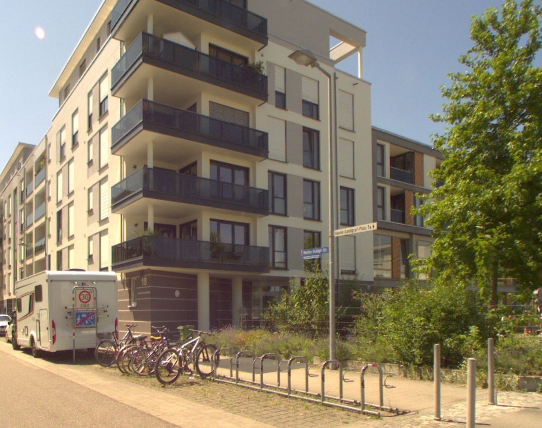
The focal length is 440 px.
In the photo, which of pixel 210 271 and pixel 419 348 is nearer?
pixel 419 348

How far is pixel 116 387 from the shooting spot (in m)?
7.53

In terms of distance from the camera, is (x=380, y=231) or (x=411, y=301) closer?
(x=411, y=301)

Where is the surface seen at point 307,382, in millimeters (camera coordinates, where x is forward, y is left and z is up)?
(8158, -697, -3112)

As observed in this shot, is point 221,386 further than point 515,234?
No

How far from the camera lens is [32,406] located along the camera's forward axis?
6.01 meters

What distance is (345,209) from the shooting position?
101 ft

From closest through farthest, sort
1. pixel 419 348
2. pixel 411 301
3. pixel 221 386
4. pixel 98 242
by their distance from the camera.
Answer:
pixel 221 386 < pixel 419 348 < pixel 411 301 < pixel 98 242

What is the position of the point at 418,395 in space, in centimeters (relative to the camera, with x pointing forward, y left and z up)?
(715, -229, -282)

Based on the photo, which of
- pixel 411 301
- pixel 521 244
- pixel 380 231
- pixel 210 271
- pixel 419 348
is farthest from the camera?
pixel 380 231

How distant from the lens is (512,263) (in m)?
12.6

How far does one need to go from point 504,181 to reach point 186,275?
13.3 m

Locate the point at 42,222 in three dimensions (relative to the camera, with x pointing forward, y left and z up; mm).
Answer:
(33485, 18547, -342)

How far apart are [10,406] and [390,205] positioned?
95.2 ft

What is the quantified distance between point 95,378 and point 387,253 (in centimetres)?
2976

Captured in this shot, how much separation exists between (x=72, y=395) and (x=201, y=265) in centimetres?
1265

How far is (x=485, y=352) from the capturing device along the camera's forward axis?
8.75 meters

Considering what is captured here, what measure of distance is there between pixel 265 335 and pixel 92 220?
49.3 feet

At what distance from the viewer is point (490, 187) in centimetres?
1161

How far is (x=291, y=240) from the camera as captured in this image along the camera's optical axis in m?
24.5

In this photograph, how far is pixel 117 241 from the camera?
21242mm

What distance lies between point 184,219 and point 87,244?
6.90 metres

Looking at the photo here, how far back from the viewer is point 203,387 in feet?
24.7
